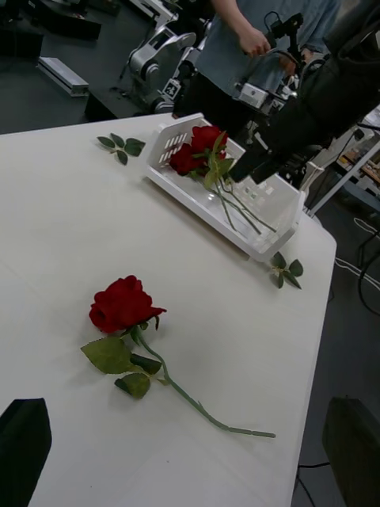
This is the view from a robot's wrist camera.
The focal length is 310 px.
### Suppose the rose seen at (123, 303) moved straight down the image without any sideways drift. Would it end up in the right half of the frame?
no

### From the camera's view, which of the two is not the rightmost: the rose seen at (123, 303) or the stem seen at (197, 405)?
the rose

